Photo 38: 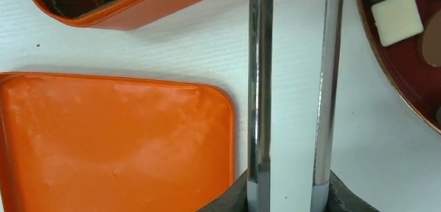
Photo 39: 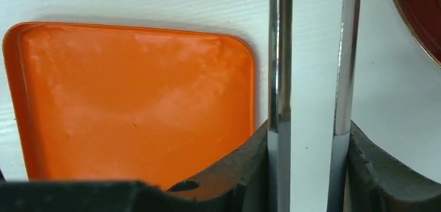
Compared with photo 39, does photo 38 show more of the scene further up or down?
up
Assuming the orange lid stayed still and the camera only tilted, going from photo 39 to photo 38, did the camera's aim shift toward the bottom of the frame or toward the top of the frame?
toward the top of the frame
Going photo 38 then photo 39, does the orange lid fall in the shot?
no
